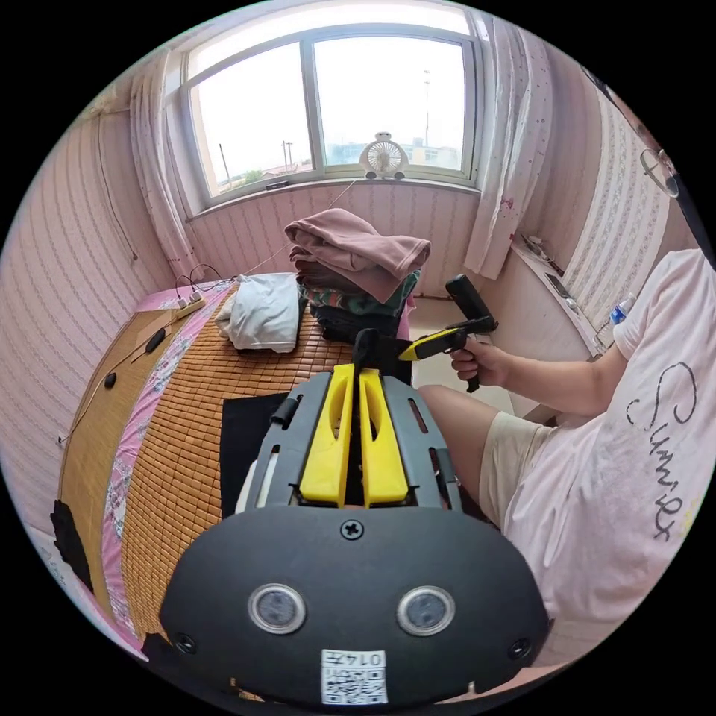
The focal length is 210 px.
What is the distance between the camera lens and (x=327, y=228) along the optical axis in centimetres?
49.9

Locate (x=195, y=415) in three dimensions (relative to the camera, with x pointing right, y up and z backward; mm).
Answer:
(-578, -173, -590)

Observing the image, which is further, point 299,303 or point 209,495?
point 299,303

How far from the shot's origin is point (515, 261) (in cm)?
101.7

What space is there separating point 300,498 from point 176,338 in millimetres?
1220

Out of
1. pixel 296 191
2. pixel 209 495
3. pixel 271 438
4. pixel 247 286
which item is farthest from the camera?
pixel 296 191

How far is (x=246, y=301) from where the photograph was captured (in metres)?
0.680

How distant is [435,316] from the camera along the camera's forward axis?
1.580 m

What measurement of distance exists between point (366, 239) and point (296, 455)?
1.828 ft

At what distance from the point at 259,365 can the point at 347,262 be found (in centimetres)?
47.6

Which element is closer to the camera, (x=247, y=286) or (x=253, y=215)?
(x=247, y=286)

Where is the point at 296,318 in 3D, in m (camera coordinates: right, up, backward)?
(-0.234, 0.170, -0.738)

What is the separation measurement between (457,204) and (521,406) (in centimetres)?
124.0

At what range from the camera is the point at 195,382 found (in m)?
0.670

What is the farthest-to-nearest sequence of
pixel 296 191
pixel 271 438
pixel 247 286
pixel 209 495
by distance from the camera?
1. pixel 296 191
2. pixel 247 286
3. pixel 209 495
4. pixel 271 438

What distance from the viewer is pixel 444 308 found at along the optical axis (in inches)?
64.59

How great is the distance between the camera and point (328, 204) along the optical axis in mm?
1032

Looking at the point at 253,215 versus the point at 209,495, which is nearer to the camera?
the point at 209,495

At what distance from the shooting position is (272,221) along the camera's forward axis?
3.694ft

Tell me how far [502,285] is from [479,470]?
1.312 m

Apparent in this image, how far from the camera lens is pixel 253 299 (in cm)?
69.4

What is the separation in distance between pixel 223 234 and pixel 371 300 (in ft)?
4.684

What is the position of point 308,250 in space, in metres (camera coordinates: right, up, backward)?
(-0.144, 0.319, -0.523)
